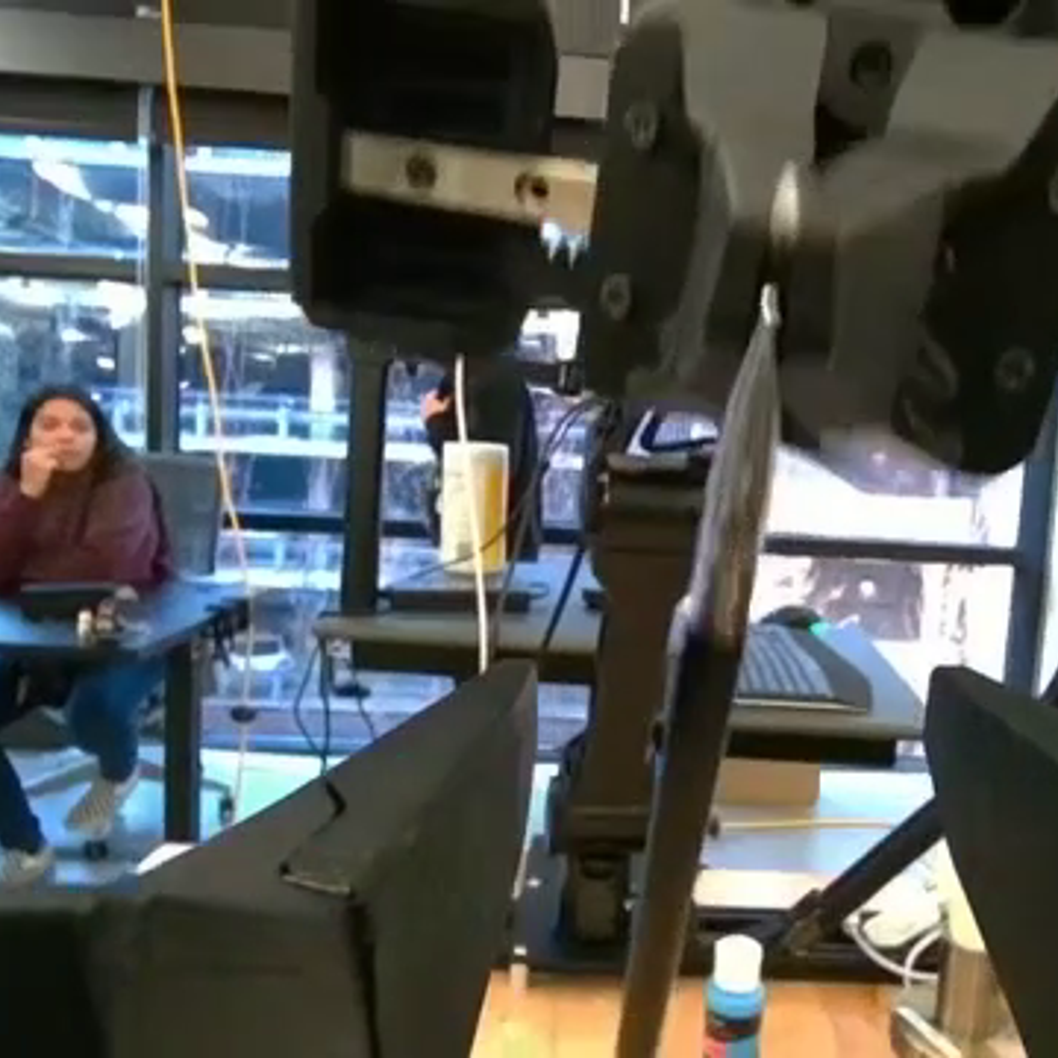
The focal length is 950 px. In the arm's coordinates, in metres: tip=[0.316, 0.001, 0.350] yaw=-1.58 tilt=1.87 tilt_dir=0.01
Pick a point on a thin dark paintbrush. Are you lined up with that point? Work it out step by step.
Thin dark paintbrush: pixel (692, 677)
Going straight down, the gripper lands at: (728, 704)
Gap right in the image: about -0.005 m
Gap up in the image: about -0.012 m, ignoring height (the point only appears above the landing spot because of the viewpoint)
Image right, in the arm's axes = (cos(yaw), sin(yaw)) = (cos(-1.58), sin(-1.58)) = (-0.009, -1.000)
Image up, in the arm's axes = (-sin(yaw), cos(yaw)) = (1.000, -0.009)
Move = gap right * image right + gap up * image up = -0.005 * (-0.009, -1.000) + (-0.012) * (1.000, -0.009) = (-0.012, 0.005) m
Target = tip + move = (0.316, 0.001) + (-0.012, 0.005) = (0.304, 0.006) m
Distance to move = sqrt((-0.012)^2 + 0.005^2) = 0.013 m
Lined up (within 0.02 m)? 0.013 < 0.02, so yes
